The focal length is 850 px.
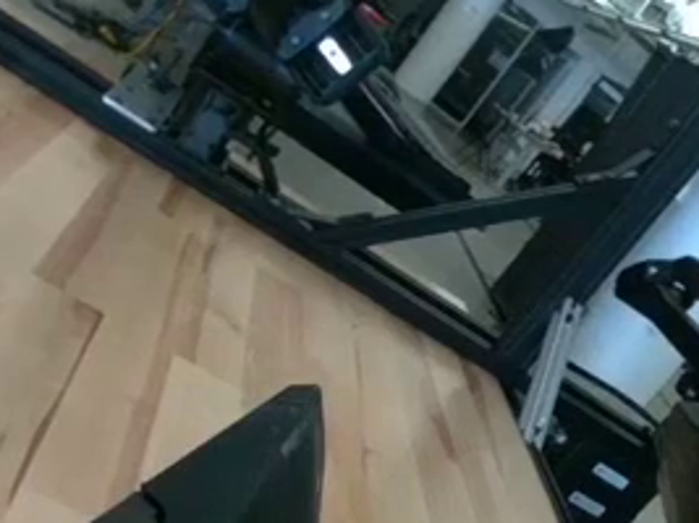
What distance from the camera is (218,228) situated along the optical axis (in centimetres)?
63.9

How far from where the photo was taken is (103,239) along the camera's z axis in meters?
0.519

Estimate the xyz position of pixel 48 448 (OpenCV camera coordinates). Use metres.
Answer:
(-0.119, 0.075, 0.347)

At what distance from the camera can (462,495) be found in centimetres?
51.8

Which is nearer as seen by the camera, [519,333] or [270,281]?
[270,281]

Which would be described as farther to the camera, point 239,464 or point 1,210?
point 1,210

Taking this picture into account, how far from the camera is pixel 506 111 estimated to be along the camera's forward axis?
3.755m

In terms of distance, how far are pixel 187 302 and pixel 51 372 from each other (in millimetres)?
136

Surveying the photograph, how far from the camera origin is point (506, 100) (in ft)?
12.338

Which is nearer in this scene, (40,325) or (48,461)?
(48,461)

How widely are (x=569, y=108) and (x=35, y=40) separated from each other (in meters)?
3.304

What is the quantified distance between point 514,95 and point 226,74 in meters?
3.205

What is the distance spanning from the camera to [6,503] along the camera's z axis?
0.311 m

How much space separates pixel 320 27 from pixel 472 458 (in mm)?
308

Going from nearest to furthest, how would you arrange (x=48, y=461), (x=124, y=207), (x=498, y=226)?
(x=48, y=461) < (x=124, y=207) < (x=498, y=226)

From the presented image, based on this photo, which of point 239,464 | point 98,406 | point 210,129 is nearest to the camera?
point 239,464

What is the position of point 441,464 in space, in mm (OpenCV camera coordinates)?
(59, 130, 539)

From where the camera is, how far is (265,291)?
596 millimetres

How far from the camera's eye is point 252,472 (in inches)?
3.11

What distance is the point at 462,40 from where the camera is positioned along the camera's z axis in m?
3.836

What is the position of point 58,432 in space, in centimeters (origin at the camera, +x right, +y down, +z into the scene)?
(-11.9, 7.1, 35.8)

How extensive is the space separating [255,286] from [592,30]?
3692 millimetres

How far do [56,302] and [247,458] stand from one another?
378 mm
